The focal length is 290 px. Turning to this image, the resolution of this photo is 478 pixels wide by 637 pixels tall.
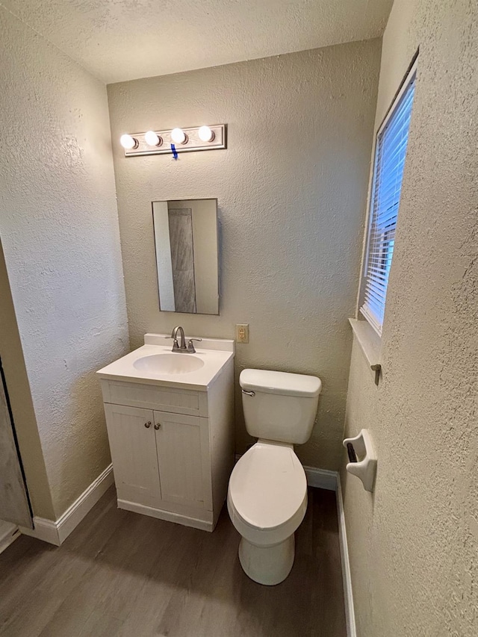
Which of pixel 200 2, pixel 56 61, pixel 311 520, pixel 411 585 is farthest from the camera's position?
pixel 311 520

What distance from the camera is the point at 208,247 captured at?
1.68m

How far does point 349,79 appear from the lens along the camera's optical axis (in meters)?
1.37

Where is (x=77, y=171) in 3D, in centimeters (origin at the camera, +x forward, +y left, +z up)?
(151, 84, 77)

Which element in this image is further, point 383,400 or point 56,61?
point 56,61

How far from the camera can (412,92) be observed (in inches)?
35.3

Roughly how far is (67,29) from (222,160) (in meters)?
0.83

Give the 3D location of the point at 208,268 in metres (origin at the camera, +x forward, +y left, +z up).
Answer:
(1.72, 0.18, 0.30)

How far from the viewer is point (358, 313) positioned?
1570 millimetres

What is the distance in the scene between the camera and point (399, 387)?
75 centimetres

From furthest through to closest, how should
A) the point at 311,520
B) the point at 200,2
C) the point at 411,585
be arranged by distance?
the point at 311,520
the point at 200,2
the point at 411,585

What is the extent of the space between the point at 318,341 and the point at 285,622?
1240mm

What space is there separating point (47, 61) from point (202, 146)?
756mm

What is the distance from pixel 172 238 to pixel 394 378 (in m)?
1.40

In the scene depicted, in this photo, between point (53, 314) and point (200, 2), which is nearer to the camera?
point (200, 2)

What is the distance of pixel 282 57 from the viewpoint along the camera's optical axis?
1428 mm

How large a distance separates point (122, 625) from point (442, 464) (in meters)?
1.45

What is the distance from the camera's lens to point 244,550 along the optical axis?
4.49 feet

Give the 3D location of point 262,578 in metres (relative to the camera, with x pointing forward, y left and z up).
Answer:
(1.32, -0.11, -1.18)

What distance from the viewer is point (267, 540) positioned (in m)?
1.15

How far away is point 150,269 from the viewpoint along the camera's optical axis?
1846 millimetres

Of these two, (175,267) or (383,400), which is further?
(175,267)

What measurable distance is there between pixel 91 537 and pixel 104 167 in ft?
6.72
